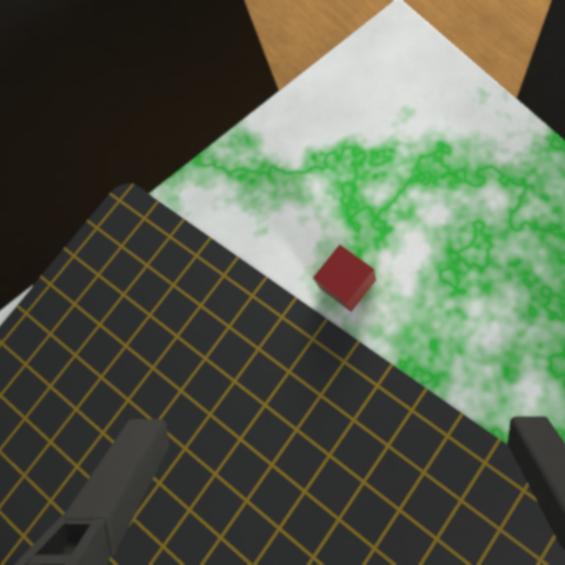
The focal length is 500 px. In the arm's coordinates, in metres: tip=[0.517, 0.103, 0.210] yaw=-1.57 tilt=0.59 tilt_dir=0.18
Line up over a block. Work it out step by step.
Block: at (345, 278)
Where the gripper would land: (369, 423)
Error right in the image ≈ -0.009 m
Error up in the image ≈ 0.066 m
Image right, in the arm's axes = (cos(yaw), sin(yaw)) = (cos(-1.57), sin(-1.57)) = (0.001, -1.000)
Image up, in the arm's axes = (-sin(yaw), cos(yaw)) = (1.000, 0.001)
Move = error right × image right + error up × image up = -0.009 × (0.001, -1.000) + 0.066 × (1.000, 0.001) = (0.066, 0.009) m
Target = tip + move = (0.517, 0.103) + (0.066, 0.009) = (0.583, 0.112) m
Distance to move = √(0.066² + 0.009²) = 0.067 m
Lined up already (within 0.02 m)? 0.067 ≥ 0.02, so no
